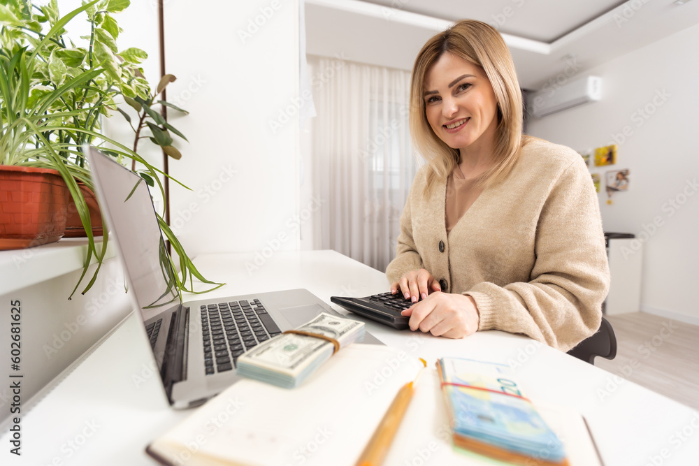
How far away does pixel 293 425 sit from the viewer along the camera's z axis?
0.24m

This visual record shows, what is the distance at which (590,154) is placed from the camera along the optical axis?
3.35m

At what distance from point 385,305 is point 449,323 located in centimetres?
12

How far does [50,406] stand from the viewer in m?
0.33

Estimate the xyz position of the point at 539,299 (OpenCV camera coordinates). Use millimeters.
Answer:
(351, 122, 602)

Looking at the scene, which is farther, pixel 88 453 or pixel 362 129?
pixel 362 129

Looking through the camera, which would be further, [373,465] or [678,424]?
[678,424]

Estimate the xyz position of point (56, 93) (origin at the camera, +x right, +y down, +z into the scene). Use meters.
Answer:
(-0.43, -0.20, 0.48)

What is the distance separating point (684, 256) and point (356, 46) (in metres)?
3.22

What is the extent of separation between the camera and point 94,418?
31 cm

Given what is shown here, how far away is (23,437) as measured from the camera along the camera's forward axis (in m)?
0.29

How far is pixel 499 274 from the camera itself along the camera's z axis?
2.67 feet

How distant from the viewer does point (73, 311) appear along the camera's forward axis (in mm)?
543

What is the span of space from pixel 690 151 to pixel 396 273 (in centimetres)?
313

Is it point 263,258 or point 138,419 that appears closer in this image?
point 138,419

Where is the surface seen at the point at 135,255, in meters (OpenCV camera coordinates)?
(-0.25, 0.03, 0.39)

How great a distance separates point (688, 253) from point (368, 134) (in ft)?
9.35

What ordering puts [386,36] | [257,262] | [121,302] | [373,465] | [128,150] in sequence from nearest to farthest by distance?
[373,465] < [128,150] < [121,302] < [257,262] < [386,36]

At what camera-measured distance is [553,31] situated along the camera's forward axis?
281 cm

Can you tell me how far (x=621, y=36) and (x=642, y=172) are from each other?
1.17m

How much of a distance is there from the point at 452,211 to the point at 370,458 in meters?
0.80

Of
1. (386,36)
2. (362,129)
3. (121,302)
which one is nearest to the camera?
(121,302)

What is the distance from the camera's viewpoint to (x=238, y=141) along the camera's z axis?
144cm
